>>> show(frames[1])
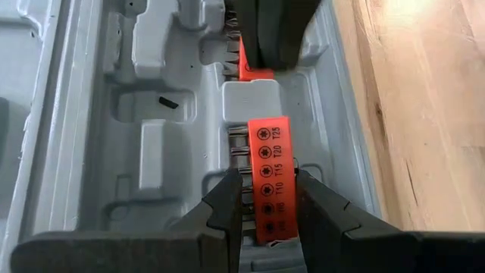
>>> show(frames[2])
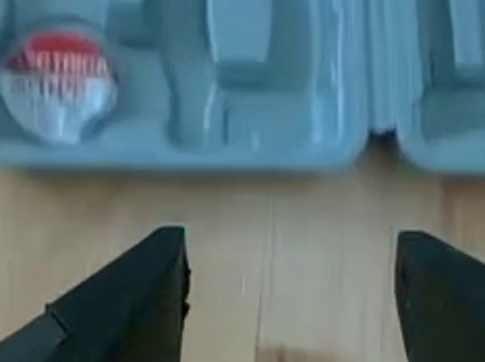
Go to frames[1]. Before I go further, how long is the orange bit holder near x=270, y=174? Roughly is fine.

approximately 47 millimeters

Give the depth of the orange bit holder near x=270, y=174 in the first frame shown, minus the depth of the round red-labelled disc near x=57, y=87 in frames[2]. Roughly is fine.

-113 millimeters

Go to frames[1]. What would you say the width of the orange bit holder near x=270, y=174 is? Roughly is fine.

approximately 16 millimeters

